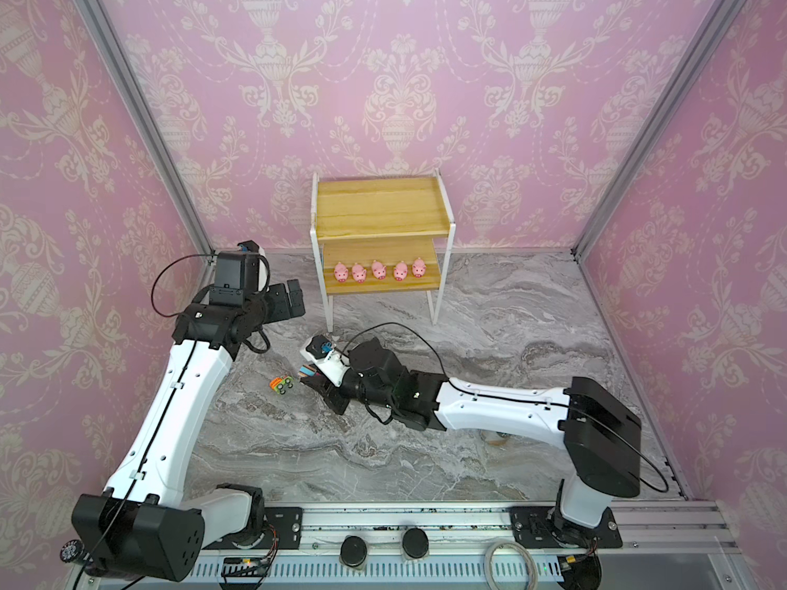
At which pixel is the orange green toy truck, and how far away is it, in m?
(279, 385), 0.923 m
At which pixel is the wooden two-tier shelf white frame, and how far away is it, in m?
(369, 236), 0.797 m
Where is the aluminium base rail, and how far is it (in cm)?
(451, 525), 77.1 cm
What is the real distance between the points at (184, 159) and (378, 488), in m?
0.938
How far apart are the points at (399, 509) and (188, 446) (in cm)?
50.8
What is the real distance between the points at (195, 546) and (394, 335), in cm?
67.5
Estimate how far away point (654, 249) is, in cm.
96.3
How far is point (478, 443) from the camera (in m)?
0.860
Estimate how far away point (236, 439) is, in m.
0.870
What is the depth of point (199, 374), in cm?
46.2
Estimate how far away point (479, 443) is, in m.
0.861
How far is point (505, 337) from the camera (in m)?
1.043
